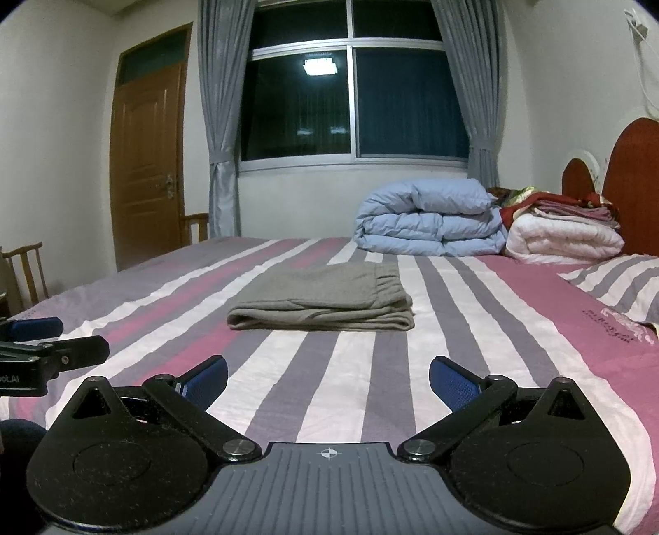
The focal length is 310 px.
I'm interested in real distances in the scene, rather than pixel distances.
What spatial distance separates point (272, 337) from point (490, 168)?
1.835 meters

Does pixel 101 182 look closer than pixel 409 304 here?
No

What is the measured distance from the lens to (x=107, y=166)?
2.050 metres

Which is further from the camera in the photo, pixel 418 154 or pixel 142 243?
pixel 142 243

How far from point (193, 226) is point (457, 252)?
1.860 m

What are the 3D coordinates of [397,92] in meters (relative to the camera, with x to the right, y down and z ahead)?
(0.462, -1.320, 1.766)

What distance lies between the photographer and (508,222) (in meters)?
0.944

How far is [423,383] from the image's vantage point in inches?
12.81

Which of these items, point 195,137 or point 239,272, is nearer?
point 239,272

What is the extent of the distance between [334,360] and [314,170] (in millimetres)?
1763

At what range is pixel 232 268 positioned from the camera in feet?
2.985

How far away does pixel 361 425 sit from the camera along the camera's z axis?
26.0 cm

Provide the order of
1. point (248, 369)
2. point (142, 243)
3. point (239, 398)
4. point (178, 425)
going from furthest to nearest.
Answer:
1. point (142, 243)
2. point (248, 369)
3. point (239, 398)
4. point (178, 425)

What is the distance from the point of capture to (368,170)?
188.7 centimetres

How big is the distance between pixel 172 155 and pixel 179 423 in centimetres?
244.3

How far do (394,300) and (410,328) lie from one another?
5.2cm

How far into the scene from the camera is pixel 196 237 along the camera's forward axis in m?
2.112

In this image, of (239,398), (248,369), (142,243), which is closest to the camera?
(239,398)

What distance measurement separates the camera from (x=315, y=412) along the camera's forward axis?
0.919 feet

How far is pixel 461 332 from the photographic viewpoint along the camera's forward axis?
0.438 m

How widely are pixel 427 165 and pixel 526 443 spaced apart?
2075 millimetres

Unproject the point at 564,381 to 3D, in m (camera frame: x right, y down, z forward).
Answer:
(0.071, 0.029, 0.069)

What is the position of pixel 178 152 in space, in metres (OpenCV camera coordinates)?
(-1.133, -1.004, 1.954)
